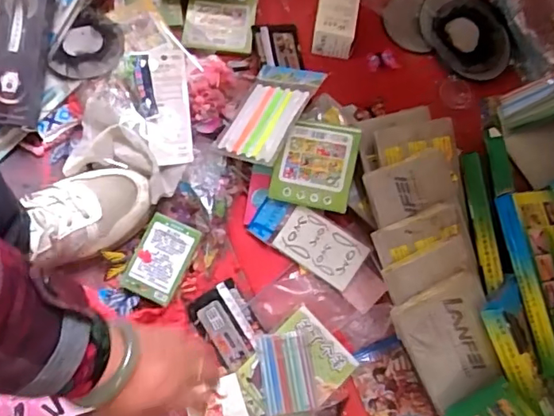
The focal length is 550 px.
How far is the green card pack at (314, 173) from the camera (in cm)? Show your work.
Endpoints: (323, 123), (306, 206)
Actual size ≈ 9.5 cm
Size in the image = √((323 − 306)² + (206 − 123)²) = 85 px
Depth = focal length × actual size / size in the image = 550 × 9.5 / 85 = 61.5 cm
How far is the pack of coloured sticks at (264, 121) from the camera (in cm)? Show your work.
Endpoints: (296, 69), (240, 159)
Actual size ≈ 12.5 cm
Size in the image = √((296 − 240)² + (159 − 69)²) = 106 px
Depth = focal length × actual size / size in the image = 550 × 12.5 / 106 = 64.9 cm
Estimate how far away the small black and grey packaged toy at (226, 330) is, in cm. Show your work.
Endpoints: (206, 292), (249, 357)
Actual size ≈ 8.6 cm
Size in the image = √((249 − 206)² + (357 − 292)²) = 78 px
Depth = focal length × actual size / size in the image = 550 × 8.6 / 78 = 60.6 cm
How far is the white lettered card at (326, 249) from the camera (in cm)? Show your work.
Endpoints: (285, 222), (358, 270)
Actual size ≈ 9.8 cm
Size in the image = √((358 − 285)² + (270 − 222)²) = 87 px
Depth = focal length × actual size / size in the image = 550 × 9.8 / 87 = 62.0 cm
